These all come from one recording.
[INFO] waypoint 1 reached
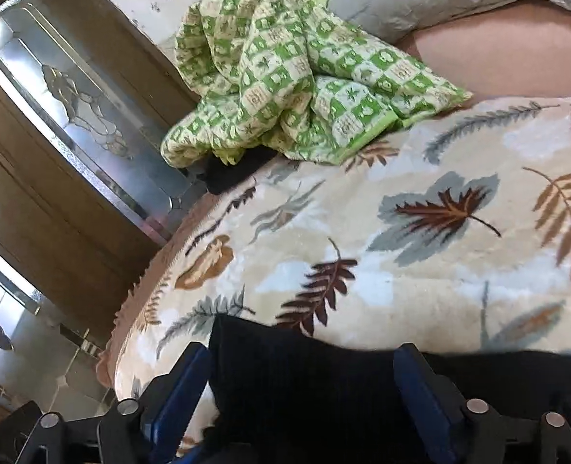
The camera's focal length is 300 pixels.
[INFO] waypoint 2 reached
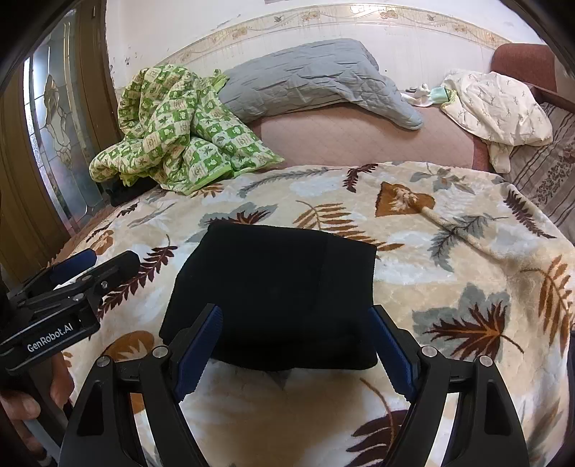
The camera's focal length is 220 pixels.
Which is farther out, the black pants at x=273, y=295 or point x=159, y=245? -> point x=159, y=245
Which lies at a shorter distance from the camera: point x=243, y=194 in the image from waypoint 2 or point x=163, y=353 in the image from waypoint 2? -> point x=163, y=353 in the image from waypoint 2
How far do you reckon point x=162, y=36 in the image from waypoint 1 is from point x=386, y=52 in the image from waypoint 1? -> 1.031m
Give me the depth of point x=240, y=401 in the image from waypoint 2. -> 0.152m
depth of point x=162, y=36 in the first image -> 0.987m
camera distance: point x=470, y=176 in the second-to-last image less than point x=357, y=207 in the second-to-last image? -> yes
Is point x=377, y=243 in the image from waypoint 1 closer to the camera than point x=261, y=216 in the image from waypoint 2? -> yes
